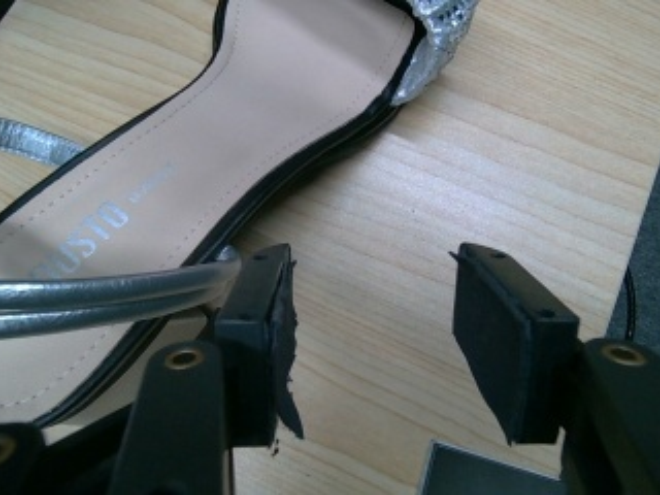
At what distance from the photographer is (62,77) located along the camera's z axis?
183 mm

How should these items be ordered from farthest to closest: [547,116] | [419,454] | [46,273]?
[547,116]
[419,454]
[46,273]

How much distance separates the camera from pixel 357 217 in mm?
166

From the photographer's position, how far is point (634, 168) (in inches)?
6.55

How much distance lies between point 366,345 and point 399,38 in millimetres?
113

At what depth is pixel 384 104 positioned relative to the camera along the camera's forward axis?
6.32 inches

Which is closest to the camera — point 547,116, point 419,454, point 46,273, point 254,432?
point 254,432

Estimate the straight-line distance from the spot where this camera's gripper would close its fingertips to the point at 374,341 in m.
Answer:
0.051

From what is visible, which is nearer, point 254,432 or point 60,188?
point 254,432

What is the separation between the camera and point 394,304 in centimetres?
15.8

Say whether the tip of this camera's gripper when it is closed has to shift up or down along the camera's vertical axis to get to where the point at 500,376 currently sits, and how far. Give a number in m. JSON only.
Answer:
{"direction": "down", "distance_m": 0.017}

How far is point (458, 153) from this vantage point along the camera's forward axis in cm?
17.0

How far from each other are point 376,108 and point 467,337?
9.2 centimetres

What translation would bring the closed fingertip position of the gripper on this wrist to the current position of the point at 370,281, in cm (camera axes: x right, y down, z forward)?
(0.4, 0.6, 4.8)

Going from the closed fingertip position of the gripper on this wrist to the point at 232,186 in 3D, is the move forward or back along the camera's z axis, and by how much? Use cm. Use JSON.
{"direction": "forward", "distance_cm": 1.9}

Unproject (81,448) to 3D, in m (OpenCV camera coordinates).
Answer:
(-0.034, 0.027, 0.061)

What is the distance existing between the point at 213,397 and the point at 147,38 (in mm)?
175

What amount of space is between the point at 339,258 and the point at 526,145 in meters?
0.084

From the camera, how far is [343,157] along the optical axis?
0.560 feet

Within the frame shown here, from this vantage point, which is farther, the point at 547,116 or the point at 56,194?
the point at 547,116

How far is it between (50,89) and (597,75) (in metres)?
0.220

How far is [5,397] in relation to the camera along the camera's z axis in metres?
0.106

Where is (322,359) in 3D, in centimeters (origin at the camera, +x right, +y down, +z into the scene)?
(-0.2, 3.9, 15.5)

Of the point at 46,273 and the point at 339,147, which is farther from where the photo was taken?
the point at 339,147

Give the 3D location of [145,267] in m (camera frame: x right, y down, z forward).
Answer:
(-0.048, 0.005, 0.117)

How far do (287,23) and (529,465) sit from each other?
0.177 meters

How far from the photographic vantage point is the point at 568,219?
16.3 cm
